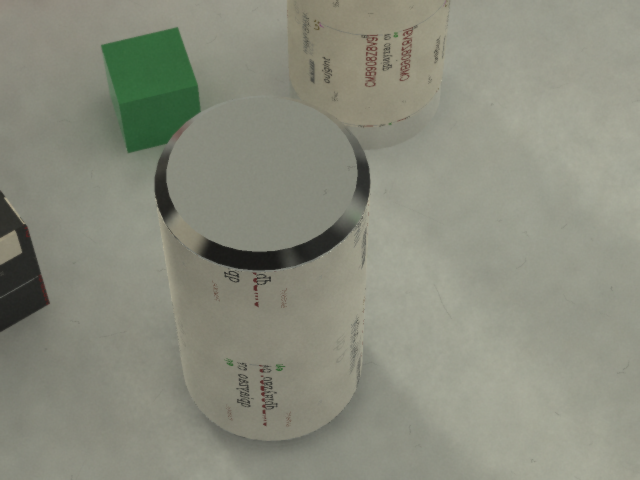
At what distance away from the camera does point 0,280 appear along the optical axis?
0.539 meters

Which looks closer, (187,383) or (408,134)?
(187,383)

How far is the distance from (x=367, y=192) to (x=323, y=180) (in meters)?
0.014

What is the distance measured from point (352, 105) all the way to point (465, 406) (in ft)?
0.418

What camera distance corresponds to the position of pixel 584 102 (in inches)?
24.58

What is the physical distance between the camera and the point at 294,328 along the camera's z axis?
46.9cm

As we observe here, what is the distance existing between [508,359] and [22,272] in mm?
182

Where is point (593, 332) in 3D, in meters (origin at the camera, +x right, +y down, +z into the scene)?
(0.103, 0.035, 0.563)

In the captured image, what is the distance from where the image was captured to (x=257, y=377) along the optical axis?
49.4 centimetres

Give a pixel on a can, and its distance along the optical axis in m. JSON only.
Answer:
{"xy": [266, 262], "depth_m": 0.438}

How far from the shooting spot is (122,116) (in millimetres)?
590

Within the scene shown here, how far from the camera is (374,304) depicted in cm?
57.0

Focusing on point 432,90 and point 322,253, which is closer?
point 322,253

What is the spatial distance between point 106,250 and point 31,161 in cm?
5.5

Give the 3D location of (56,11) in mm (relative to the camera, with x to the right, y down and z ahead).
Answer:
(-115, -100, 652)

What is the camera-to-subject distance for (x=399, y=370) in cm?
55.4

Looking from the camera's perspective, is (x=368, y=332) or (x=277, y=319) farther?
(x=368, y=332)

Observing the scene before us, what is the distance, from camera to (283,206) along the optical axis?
0.446m
